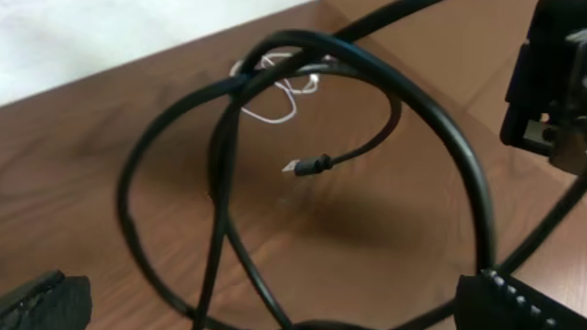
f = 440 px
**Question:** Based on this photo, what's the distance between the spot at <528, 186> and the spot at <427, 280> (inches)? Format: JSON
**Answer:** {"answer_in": 15.0}

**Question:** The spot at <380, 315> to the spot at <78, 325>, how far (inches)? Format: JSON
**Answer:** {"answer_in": 19.1}

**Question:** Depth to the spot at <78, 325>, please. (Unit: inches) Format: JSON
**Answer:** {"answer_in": 3.8}

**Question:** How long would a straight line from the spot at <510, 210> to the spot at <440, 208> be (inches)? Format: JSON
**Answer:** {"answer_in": 6.2}

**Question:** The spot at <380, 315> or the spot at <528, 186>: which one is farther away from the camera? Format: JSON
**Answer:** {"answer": "spot at <528, 186>"}

